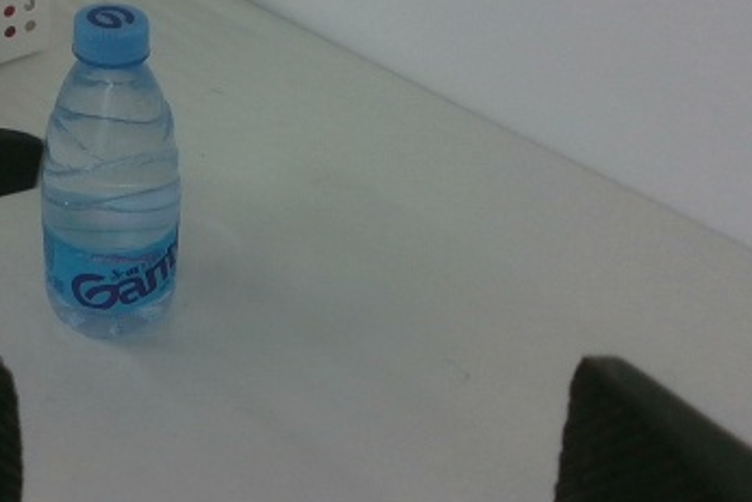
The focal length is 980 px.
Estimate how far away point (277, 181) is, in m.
0.606
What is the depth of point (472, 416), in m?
0.471
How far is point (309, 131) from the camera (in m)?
0.655
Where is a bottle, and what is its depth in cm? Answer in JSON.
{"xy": [111, 194], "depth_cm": 42.9}
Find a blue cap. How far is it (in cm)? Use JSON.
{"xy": [111, 24], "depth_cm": 40.2}
